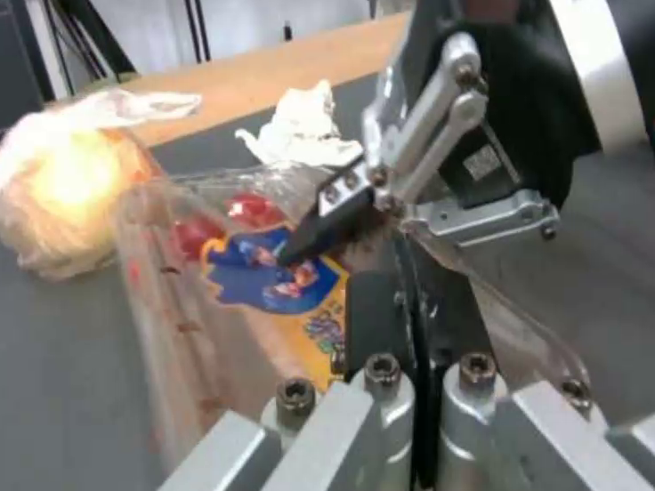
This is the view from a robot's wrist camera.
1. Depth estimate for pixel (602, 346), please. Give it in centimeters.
17.0
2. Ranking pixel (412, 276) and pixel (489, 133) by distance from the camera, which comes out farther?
pixel (489, 133)
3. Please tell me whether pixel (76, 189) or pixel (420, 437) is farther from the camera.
pixel (76, 189)
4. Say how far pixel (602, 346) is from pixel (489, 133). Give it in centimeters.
8.6
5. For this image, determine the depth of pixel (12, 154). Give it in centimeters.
24.1
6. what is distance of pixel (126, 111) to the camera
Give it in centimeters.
26.6
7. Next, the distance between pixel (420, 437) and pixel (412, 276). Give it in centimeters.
3.7
